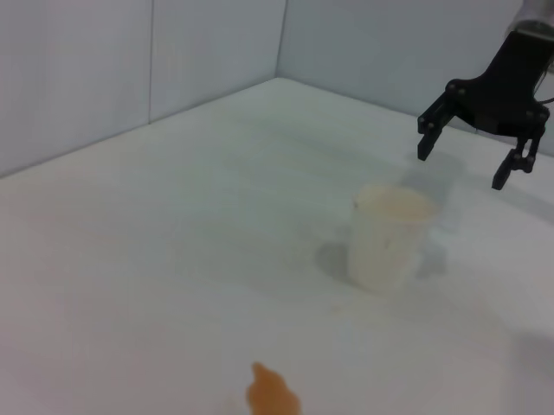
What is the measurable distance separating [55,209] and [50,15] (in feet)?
0.63

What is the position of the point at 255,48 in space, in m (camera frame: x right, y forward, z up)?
(-0.027, 0.922, 0.281)

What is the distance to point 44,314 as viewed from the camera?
15.25 inches

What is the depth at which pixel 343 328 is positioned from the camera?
16.77 inches

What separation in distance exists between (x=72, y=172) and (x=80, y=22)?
15.8 cm

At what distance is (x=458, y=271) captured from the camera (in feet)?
1.73

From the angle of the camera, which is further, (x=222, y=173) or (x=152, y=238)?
(x=222, y=173)

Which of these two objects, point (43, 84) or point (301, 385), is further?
point (43, 84)

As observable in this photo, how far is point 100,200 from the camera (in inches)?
21.06

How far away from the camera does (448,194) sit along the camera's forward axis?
0.69 meters

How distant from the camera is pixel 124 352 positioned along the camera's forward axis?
368 millimetres

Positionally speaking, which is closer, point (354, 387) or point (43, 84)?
point (354, 387)

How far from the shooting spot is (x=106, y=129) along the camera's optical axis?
654 mm

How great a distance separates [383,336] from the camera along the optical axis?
1.397ft

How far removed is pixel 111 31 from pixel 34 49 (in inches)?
4.22

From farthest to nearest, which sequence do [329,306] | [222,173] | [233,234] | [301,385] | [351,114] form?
[351,114] → [222,173] → [233,234] → [329,306] → [301,385]

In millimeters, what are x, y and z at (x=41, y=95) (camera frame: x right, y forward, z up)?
(-237, 548, 118)

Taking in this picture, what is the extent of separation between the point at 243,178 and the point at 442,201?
0.822 feet

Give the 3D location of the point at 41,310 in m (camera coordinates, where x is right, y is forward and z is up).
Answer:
(-0.168, 0.390, -0.074)

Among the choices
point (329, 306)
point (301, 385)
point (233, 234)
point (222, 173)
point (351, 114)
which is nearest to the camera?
point (301, 385)

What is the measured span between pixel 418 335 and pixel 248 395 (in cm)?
16.0

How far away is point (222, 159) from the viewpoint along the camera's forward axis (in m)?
0.67

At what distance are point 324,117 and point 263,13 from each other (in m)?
0.21
